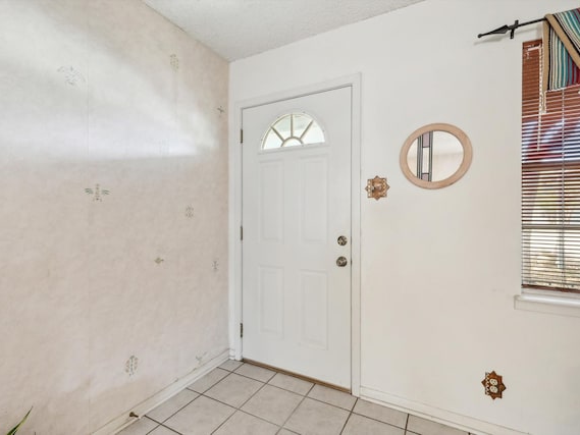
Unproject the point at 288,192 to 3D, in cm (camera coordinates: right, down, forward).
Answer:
(-1, -19, 213)

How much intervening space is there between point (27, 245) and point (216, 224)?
46.1 inches

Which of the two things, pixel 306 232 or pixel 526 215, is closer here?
pixel 526 215

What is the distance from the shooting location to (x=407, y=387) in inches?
68.3

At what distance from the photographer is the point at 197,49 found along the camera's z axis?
2.09 meters

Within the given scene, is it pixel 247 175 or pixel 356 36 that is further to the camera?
pixel 247 175

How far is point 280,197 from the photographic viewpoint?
7.10 ft

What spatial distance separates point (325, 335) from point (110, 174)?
1.69 m

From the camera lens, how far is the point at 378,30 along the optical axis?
1812mm

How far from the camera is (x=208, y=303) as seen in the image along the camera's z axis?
2.21 m

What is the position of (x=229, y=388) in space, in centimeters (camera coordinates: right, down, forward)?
(-42, 119, 198)

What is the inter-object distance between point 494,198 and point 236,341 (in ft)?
6.86

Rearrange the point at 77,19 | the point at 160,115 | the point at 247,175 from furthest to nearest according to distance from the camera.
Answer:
the point at 247,175
the point at 160,115
the point at 77,19

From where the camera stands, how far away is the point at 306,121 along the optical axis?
2077 millimetres

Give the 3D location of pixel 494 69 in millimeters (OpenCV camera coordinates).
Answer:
(1100, -793, 1516)

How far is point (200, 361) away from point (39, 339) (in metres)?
1.09

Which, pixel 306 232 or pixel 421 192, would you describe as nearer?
pixel 421 192

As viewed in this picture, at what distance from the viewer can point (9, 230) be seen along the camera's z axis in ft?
3.99

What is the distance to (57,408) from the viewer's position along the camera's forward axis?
1.35 meters

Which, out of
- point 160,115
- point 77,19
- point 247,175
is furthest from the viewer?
point 247,175

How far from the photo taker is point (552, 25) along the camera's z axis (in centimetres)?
136

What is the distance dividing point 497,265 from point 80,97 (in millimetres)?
2337

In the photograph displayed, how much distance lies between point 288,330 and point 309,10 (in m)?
2.18
